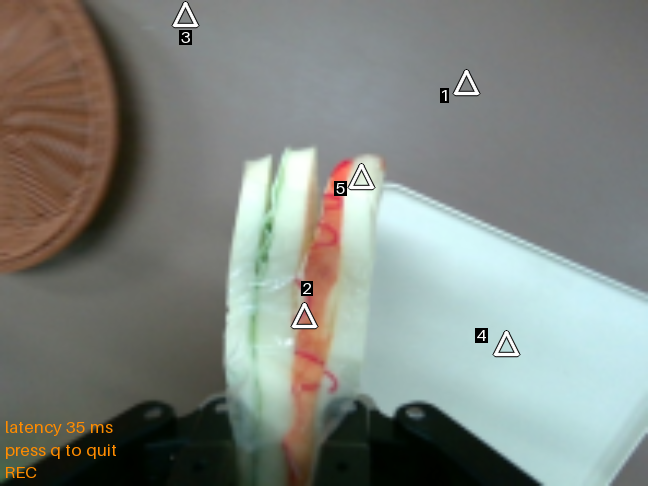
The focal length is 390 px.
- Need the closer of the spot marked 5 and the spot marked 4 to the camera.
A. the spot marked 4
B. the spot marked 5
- B
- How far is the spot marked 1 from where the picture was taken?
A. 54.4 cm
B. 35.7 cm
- B
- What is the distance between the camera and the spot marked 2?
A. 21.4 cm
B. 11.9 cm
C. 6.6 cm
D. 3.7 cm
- B
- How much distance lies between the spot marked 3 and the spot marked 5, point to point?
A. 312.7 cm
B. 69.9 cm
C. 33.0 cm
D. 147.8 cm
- C
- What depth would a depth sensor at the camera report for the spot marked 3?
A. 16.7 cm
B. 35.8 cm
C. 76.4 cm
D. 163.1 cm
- B
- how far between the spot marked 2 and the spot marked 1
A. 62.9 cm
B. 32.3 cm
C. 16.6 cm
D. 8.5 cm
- B
